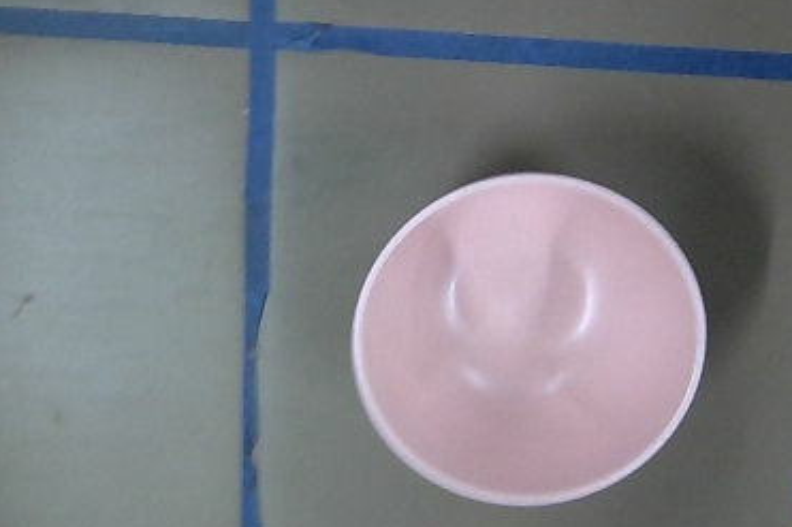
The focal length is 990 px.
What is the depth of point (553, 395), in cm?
38.7
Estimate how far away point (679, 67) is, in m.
0.360
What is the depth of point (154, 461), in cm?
41.9
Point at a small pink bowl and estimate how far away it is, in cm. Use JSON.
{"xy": [532, 312], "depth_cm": 39.0}
